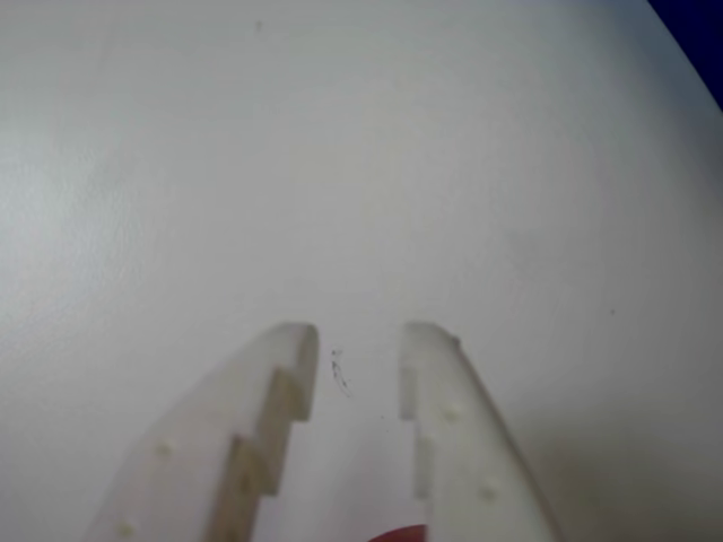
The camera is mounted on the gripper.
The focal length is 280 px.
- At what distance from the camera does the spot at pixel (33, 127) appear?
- About 0.242 metres.
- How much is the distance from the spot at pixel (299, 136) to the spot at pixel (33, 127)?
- About 0.240 metres.
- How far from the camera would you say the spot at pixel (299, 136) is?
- About 0.249 metres.
